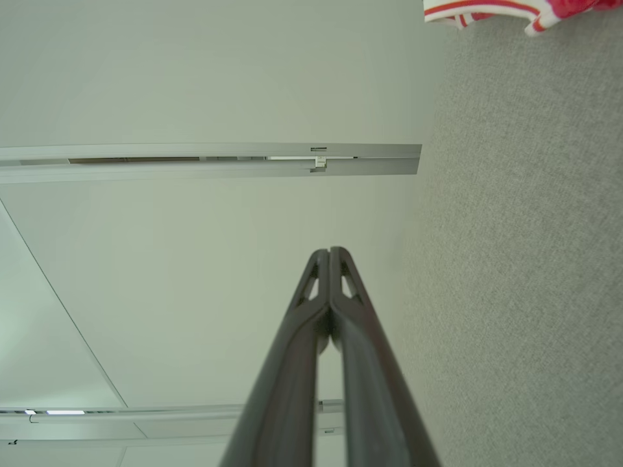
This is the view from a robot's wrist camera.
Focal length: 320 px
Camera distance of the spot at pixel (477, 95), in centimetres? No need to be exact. 26 cm
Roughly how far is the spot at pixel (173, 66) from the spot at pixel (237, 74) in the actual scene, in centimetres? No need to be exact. 12 cm
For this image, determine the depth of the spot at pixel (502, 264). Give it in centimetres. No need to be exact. 22 cm
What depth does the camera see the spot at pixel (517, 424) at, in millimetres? 211 mm
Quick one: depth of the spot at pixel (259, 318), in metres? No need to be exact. 1.02 m
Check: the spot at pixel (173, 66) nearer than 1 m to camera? yes
